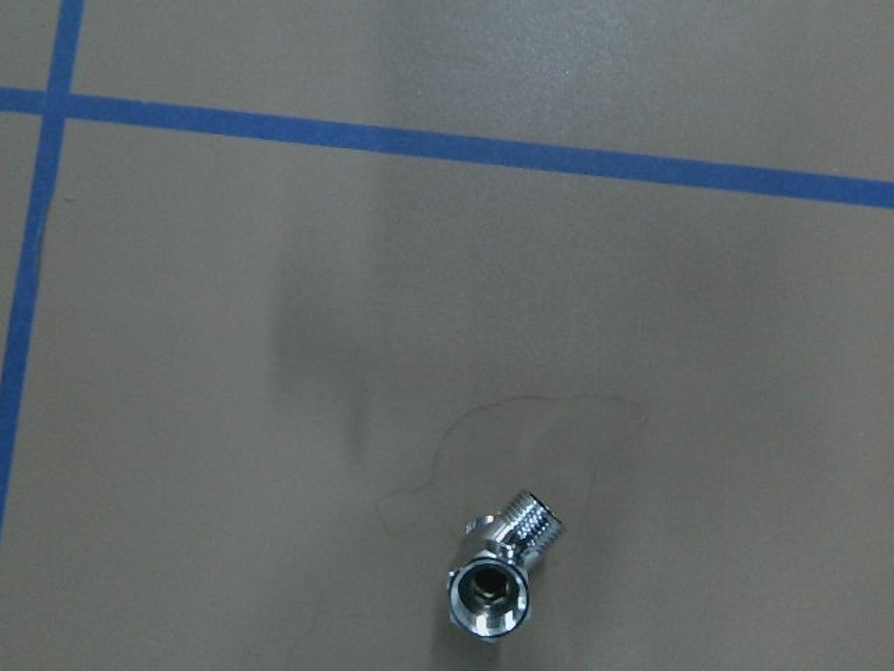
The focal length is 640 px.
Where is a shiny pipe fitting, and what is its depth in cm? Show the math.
Location: (504, 544)
Opposite edges: (472, 633), (529, 493)
Apparent span = sqrt((529 - 472)**2 + (633 - 493)**2) = 151 px
Physical span ~ 4.9 cm
Depth = focal length * physical span / apparent span = 640 * 4.9 / 151 = 20.8 cm
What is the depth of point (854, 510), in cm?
24.2
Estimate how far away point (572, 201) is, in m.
0.25
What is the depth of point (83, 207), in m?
0.26
